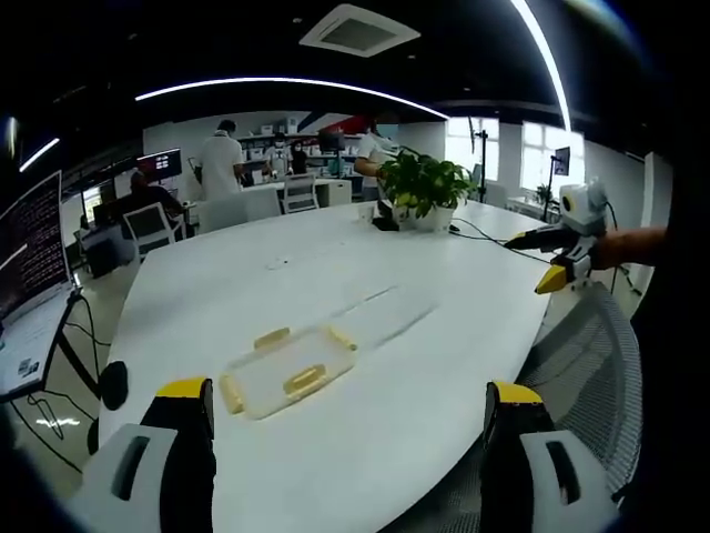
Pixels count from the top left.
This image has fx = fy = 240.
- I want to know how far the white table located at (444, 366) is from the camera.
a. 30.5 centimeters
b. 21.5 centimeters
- a. 30.5 centimeters
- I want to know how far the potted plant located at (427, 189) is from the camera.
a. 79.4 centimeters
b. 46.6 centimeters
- a. 79.4 centimeters
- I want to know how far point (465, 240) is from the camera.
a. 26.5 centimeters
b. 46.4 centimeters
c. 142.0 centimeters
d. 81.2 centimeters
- d. 81.2 centimeters
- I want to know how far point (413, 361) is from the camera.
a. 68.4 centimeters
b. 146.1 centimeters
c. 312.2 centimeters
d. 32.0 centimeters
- d. 32.0 centimeters
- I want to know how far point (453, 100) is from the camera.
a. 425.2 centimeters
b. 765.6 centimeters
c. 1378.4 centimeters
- a. 425.2 centimeters
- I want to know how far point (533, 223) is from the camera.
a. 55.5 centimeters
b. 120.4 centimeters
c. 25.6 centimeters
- b. 120.4 centimeters
